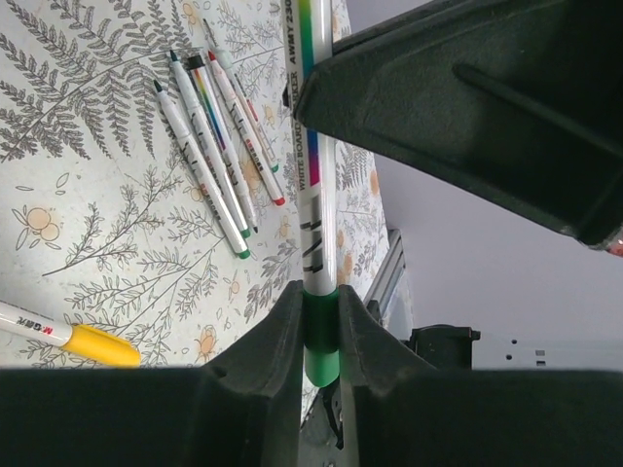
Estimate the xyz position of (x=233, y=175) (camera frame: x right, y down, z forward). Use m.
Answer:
(-0.057, -0.042, 0.310)

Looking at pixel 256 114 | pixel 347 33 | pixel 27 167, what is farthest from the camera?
pixel 347 33

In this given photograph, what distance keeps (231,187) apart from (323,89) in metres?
0.220

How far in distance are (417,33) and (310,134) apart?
0.031 meters

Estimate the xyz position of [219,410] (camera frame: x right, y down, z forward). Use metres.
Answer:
(-0.009, 0.018, 0.042)

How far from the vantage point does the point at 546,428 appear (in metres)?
0.030

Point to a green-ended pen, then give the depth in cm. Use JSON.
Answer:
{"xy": [316, 195], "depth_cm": 10.8}

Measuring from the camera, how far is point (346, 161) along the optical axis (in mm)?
544

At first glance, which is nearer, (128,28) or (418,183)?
(128,28)

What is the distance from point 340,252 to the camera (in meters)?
0.508

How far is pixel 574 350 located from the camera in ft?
1.282

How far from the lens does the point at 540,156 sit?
4.04 inches

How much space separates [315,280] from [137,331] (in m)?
0.153

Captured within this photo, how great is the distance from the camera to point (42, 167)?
7.56 inches

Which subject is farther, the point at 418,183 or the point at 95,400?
the point at 418,183

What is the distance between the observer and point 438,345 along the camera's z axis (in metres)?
0.451

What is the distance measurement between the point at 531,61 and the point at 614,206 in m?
0.042

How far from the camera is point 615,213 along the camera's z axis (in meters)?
0.100
